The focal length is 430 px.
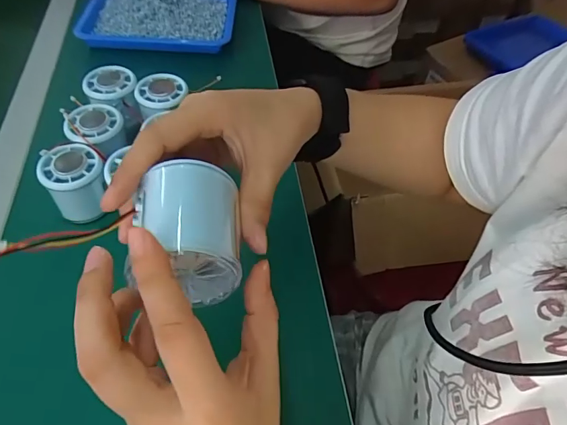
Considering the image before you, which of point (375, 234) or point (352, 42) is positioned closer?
point (375, 234)

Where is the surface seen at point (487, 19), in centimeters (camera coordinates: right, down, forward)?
(68.6, -65.3, 150.9)

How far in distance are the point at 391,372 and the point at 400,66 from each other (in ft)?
4.75

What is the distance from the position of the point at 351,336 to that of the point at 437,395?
0.798ft

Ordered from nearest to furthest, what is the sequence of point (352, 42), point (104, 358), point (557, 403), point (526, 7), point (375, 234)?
point (104, 358) < point (557, 403) < point (375, 234) < point (352, 42) < point (526, 7)

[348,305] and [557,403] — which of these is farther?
[348,305]

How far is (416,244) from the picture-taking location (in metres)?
0.59

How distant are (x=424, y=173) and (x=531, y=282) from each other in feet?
0.52

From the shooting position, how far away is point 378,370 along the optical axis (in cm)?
44.2

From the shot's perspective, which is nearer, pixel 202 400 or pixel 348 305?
pixel 202 400

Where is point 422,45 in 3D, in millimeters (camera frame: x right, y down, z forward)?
(489, -595, 1565)

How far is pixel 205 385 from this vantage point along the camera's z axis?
0.17 meters

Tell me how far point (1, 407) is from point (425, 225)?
49.7 centimetres

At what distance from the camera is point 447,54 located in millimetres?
1166

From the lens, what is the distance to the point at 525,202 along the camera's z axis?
0.904ft

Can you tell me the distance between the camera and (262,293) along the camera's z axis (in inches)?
8.85

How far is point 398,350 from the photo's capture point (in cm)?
44.0

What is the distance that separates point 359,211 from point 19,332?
1.308 ft

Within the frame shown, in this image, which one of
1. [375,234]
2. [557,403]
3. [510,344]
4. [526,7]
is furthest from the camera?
[526,7]

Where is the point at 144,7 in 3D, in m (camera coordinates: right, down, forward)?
(-0.210, -0.311, 0.629)

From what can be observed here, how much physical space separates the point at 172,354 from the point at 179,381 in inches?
0.45

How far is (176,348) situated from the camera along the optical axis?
6.82 inches

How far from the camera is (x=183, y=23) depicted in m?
0.62
